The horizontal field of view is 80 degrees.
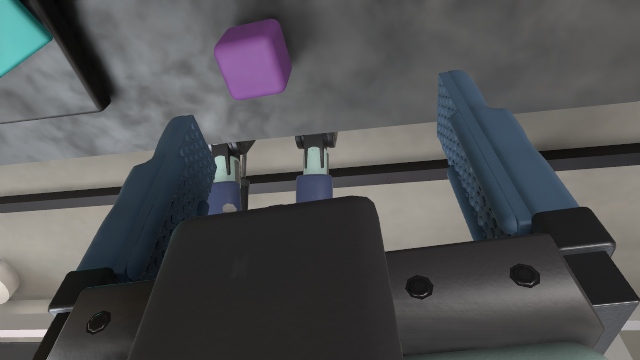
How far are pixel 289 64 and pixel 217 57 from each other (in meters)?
0.052

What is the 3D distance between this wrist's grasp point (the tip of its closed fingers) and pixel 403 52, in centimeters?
14.5

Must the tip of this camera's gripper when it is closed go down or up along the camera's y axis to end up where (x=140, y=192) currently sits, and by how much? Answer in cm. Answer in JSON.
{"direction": "down", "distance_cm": 2.7}

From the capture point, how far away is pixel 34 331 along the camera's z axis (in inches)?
42.27

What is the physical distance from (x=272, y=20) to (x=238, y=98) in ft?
0.184

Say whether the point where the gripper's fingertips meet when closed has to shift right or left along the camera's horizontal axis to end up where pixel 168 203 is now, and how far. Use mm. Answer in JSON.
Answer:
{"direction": "left", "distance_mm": 45}

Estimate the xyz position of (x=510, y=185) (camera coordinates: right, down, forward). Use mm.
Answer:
(47, 1, 95)

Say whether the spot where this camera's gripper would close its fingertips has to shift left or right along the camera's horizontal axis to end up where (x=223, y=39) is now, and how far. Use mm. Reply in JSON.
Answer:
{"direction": "left", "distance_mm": 61}

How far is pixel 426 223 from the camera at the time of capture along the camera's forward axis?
1526 mm

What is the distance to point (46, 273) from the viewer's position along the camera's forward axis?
1977 millimetres

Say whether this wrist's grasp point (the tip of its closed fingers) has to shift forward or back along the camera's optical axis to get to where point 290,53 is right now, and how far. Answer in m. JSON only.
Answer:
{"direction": "forward", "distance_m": 0.121}

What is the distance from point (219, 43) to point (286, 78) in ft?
0.155

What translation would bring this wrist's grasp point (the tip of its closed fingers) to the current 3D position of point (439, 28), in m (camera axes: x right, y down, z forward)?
(0.081, -0.079, 0.102)

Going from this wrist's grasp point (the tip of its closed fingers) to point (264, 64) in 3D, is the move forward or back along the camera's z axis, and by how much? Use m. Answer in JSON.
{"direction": "forward", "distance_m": 0.086}

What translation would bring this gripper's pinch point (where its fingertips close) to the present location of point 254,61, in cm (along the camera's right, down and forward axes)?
(-4.0, -5.1, 8.5)

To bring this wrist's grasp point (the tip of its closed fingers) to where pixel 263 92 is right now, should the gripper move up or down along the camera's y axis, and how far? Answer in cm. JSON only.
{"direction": "up", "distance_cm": 3.5}

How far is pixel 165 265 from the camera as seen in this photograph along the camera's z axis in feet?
0.174

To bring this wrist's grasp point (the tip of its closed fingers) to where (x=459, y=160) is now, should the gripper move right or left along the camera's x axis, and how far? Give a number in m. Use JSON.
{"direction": "right", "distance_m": 0.047}

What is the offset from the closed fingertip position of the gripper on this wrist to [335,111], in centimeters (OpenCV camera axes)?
(1.3, -3.2, 14.9)

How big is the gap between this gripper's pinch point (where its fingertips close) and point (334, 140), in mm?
630
